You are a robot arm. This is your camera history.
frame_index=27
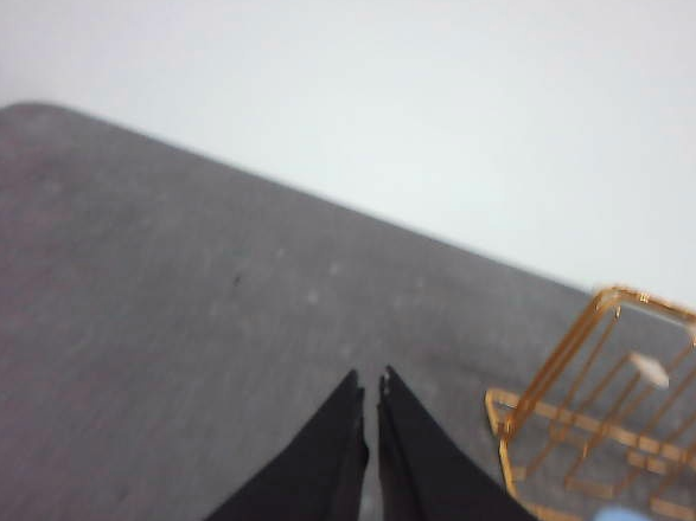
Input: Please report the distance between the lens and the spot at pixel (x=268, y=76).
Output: The spot at pixel (x=268, y=76) sits about 699 millimeters away.
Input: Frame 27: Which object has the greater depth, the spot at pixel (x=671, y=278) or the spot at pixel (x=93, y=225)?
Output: The spot at pixel (x=671, y=278) sits farther back.
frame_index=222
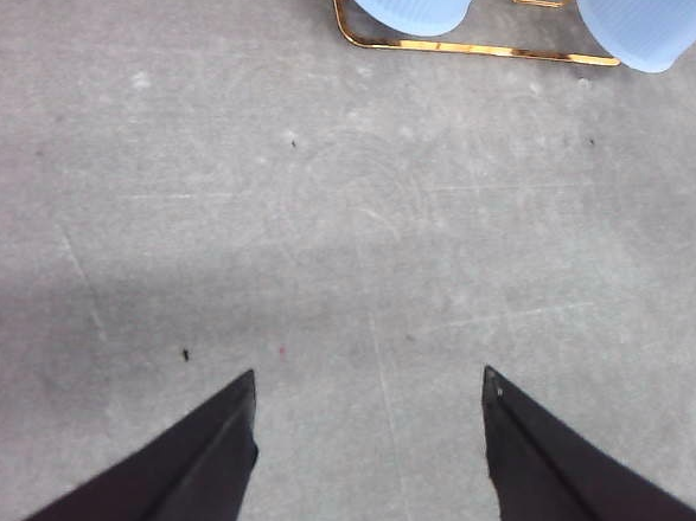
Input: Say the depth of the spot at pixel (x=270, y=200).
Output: 282 millimeters.
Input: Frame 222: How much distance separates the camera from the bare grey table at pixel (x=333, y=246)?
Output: Its depth is about 287 millimeters.
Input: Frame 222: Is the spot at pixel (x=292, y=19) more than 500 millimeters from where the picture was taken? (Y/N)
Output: N
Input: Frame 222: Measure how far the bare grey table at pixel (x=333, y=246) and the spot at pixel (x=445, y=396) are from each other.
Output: 99 millimeters
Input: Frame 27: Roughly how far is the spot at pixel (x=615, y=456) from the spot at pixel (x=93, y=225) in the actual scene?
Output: My estimate is 536 millimeters.
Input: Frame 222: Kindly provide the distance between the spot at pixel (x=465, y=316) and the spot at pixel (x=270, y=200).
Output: That's roughly 125 millimeters.
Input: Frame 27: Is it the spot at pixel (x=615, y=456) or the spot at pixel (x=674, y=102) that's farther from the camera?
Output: Farther: the spot at pixel (x=674, y=102)
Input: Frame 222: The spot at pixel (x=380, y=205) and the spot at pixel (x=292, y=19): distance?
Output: 122 millimeters or so.
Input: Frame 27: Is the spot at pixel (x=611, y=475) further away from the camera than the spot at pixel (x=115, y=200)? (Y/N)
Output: N
